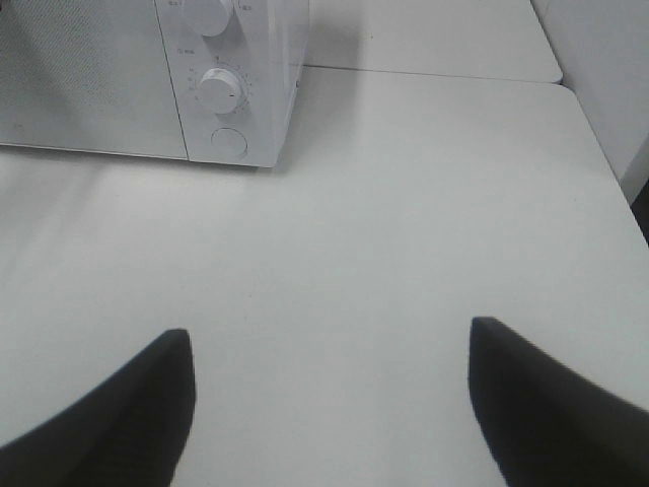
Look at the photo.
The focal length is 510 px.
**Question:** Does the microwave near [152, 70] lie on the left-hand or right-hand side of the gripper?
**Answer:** Left, no doubt.

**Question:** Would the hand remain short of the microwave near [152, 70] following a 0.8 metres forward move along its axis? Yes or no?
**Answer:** No.

